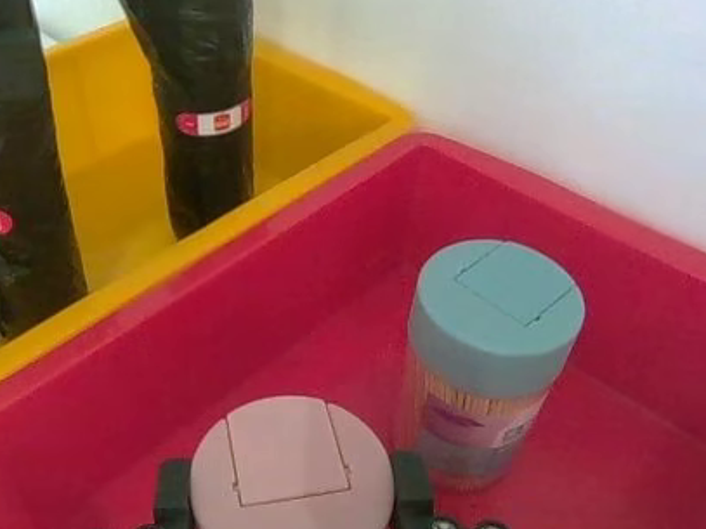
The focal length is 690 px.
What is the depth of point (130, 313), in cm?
21.8
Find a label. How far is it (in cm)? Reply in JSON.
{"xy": [205, 125], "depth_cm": 28.2}
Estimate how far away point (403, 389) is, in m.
0.234
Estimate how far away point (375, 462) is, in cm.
15.9
